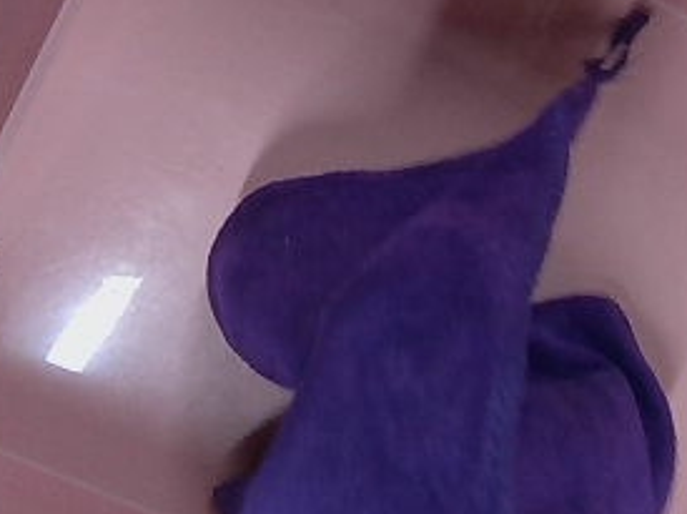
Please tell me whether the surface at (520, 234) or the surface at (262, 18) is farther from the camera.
the surface at (262, 18)
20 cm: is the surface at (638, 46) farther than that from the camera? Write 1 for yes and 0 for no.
1
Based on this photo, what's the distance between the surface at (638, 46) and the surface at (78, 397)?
about 21.0 cm
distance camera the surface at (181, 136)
about 36.2 cm
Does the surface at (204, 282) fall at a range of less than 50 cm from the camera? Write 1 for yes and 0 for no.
1
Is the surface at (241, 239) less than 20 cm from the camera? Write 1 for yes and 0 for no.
0
